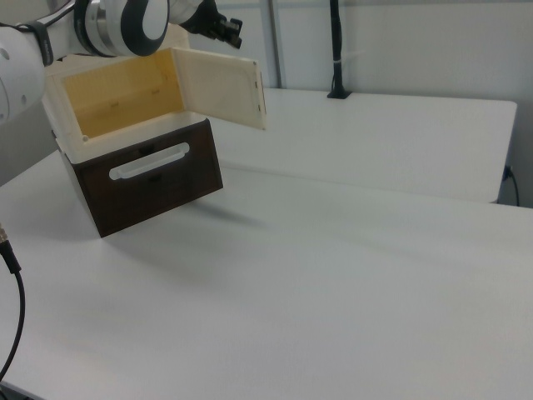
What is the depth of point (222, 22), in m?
0.924
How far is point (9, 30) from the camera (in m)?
0.602
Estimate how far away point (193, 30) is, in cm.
90.8
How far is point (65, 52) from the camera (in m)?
0.783
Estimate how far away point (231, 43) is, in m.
1.015
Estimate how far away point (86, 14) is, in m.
0.769
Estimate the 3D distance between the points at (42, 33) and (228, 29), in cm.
36.9
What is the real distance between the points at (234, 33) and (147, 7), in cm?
22.5
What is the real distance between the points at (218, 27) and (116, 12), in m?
0.238
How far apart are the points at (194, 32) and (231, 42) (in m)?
0.113
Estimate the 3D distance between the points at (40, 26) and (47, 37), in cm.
1.8
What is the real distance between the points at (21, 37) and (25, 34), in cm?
1.6
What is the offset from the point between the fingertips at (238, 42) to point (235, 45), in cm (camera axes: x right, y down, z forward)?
-0.6, 1.0, -1.6
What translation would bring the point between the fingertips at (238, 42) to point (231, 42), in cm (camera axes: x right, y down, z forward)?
-1.2, 0.7, -2.8
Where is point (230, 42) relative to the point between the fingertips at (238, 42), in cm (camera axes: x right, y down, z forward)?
-1.5, 0.8, -3.1
